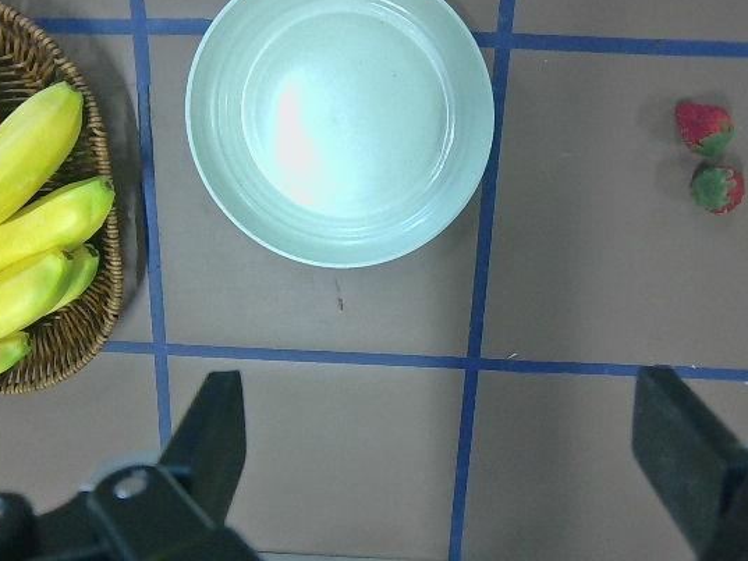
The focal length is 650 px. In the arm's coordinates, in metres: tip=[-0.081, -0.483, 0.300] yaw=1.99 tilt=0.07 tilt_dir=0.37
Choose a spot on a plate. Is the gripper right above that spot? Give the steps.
Plate: pixel (341, 112)
Spot straight below the gripper: (419, 162)
Gap right in the image ≈ -0.051 m
Gap up in the image ≈ 0.035 m
Image right, in the arm's axes = (cos(yaw), sin(yaw)) = (cos(1.99), sin(1.99)) = (-0.407, 0.913)
Image up, in the arm's axes = (-sin(yaw), cos(yaw)) = (-0.913, -0.407)
Move = gap right × image right + gap up × image up = -0.051 × (-0.407, 0.913) + 0.035 × (-0.913, -0.407) = (-0.011, -0.061) m
Target = tip + move = (-0.081, -0.483) + (-0.011, -0.061) = (-0.092, -0.544) m
Distance to move = √((-0.011)² + (-0.061)²) = 0.062 m
Lined up (within 0.02 m)? 0.062 ≥ 0.02, so no
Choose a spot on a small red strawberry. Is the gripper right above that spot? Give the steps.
Small red strawberry: pixel (706, 123)
Spot straight below the gripper: (419, 162)
Gap right in the image ≈ 0.181 m
Gap up in the image ≈ 0.027 m
Image right, in the arm's axes = (cos(yaw), sin(yaw)) = (cos(1.99), sin(1.99)) = (-0.407, 0.913)
Image up, in the arm's axes = (-sin(yaw), cos(yaw)) = (-0.913, -0.407)
Move = gap right × image right + gap up × image up = 0.181 × (-0.407, 0.913) + 0.027 × (-0.913, -0.407) = (-0.098, 0.154) m
Target = tip + move = (-0.081, -0.483) + (-0.098, 0.154) = (-0.179, -0.329) m
Distance to move = √((-0.098)² + 0.154²) = 0.183 m
Lined up (within 0.02 m)? 0.183 ≥ 0.02, so no
